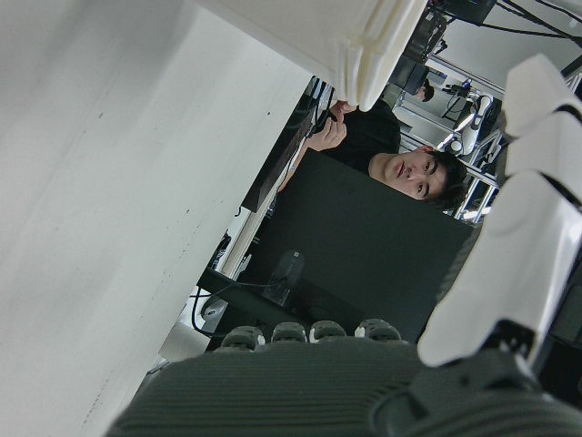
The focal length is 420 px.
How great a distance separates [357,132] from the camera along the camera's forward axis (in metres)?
1.429

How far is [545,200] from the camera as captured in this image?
0.077 m

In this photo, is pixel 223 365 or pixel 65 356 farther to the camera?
pixel 65 356

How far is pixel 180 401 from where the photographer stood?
0.080m

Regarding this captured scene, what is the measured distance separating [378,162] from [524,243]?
4.450 ft

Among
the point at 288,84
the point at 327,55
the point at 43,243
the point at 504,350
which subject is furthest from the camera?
the point at 288,84

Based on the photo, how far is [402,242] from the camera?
69.8 cm

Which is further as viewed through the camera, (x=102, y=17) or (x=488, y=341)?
(x=102, y=17)

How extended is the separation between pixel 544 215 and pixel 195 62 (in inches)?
9.70

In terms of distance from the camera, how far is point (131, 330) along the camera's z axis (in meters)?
0.414

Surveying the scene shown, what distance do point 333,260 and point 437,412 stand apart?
0.651m

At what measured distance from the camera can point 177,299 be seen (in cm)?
51.2

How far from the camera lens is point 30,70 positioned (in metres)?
0.161

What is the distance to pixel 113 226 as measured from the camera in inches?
11.00

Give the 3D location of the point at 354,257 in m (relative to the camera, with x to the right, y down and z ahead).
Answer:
(0.105, 0.060, 0.712)

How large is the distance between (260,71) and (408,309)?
47.7 cm

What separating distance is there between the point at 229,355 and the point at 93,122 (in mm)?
168

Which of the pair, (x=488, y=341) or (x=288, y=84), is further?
(x=288, y=84)

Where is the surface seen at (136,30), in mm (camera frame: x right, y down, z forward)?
(-76, -94, 206)

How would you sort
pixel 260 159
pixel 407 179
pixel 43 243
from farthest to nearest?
pixel 407 179
pixel 260 159
pixel 43 243

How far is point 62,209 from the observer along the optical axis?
0.726 feet

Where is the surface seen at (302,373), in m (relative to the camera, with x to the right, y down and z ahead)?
(0.002, 0.030, 0.083)

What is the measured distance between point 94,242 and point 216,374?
21.6 cm
